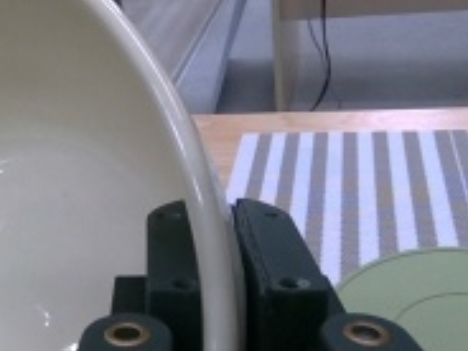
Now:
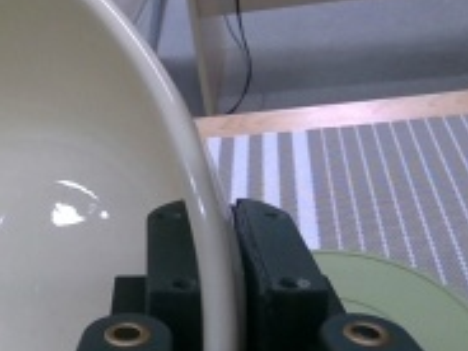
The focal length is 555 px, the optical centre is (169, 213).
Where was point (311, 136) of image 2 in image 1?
[439, 136]
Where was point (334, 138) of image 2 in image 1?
[464, 140]
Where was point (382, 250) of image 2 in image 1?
out of view
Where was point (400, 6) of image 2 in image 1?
out of view
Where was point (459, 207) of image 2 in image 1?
out of view
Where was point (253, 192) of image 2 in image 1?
[381, 185]
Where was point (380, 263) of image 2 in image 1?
out of view
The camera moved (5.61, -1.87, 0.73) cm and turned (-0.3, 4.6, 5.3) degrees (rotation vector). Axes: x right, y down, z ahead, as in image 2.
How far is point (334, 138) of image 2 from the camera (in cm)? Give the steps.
In image 1: (464, 140)
Lens distortion: small
With the camera's turn undone = (464, 140) rotated by (0.3, -4.6, -5.3) degrees = (402, 116)
Disparity in x = 402 - 334 = 68 px
Pixels from centre = 402 - 169 = 233 px
Depth = (focal length × move right - pixels from centre × move ahead) / disparity = (555 × 5.61 - 233 × 0.73) / 68 = (3113.55 - 170.09) / 68 = 2943.46 / 68 = 43.3 cm
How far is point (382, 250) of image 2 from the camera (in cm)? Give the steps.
In image 1: out of view, so can't triangulate
Depth by eye ≈ 32.6 cm
